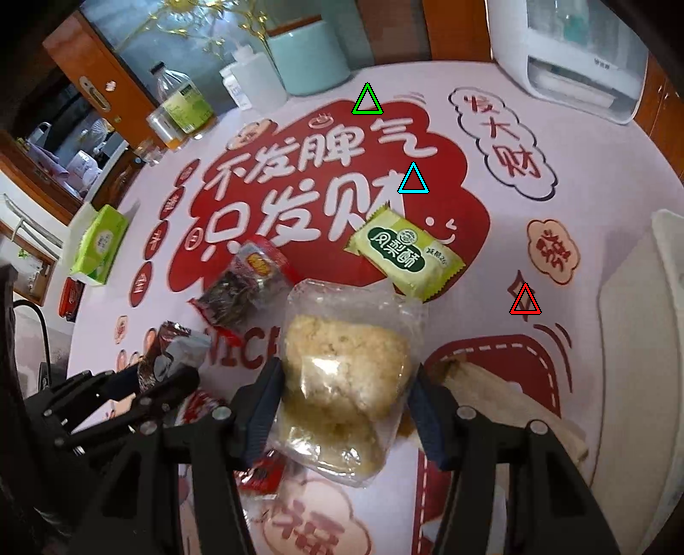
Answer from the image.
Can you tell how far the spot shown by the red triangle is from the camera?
142 millimetres
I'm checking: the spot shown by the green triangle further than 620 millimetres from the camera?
No
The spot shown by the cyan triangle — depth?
203 millimetres
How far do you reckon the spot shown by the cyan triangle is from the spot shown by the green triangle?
183 millimetres
